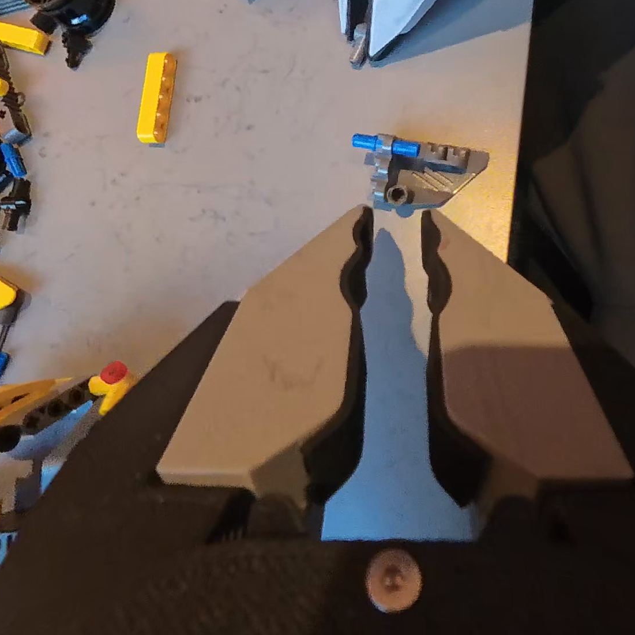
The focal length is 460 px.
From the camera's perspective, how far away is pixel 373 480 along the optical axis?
0.17 m

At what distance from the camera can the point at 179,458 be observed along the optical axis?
0.241ft

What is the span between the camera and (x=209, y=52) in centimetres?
19.8

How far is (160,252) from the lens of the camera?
0.20 m

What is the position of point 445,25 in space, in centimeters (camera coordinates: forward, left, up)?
(15.9, -4.9, 11.2)

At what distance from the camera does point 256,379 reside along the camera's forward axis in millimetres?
83

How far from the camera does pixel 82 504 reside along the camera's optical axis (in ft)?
0.23

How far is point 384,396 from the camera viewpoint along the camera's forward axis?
16.7 centimetres

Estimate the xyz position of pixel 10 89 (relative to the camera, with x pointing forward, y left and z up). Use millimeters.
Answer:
(234, 140, 109)

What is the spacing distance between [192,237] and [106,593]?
0.503 feet

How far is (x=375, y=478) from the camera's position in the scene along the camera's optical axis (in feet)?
0.55

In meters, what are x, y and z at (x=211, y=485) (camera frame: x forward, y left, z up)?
(0.070, 0.013, -0.022)

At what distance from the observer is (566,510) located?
59 mm
